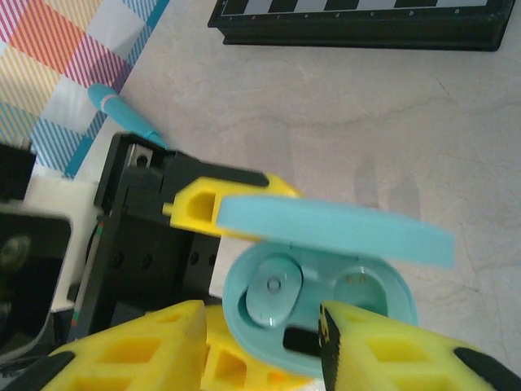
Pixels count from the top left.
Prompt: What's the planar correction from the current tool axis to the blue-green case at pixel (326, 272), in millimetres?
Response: 20 to the right and 9 up

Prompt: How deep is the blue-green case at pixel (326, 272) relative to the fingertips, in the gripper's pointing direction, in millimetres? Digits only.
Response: 9

